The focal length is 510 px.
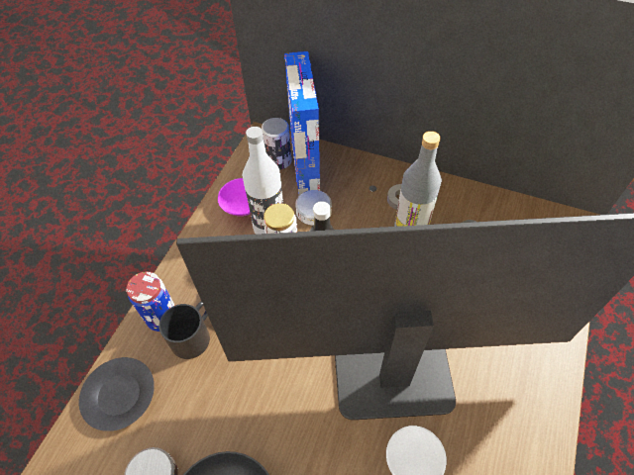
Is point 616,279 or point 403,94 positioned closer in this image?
point 616,279

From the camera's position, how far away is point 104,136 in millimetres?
2518

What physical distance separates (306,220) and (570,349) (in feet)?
2.008

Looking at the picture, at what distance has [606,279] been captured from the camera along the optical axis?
71.6 centimetres

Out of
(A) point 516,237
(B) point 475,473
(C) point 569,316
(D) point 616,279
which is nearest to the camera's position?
(A) point 516,237

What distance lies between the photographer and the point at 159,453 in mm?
888

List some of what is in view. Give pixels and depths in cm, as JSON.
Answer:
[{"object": "plate", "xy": [116, 394], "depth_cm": 98.0}, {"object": "bottle", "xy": [420, 186], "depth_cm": 100.5}, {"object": "monitor", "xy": [404, 296], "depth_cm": 72.5}]

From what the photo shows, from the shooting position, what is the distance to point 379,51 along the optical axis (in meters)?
1.080

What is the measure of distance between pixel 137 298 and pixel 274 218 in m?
0.302

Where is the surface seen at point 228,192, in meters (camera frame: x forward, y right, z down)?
(1.242, -0.215, -0.109)

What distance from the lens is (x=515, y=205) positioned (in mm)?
1224

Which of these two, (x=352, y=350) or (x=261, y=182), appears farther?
(x=261, y=182)

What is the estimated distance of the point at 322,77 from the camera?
1.193m

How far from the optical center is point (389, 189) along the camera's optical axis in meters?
1.234

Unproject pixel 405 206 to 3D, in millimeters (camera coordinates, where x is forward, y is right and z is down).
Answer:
(1067, 184, -65)

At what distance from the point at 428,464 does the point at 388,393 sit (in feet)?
0.452

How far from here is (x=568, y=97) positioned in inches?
39.44

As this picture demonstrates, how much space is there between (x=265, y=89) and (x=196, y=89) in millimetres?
1553
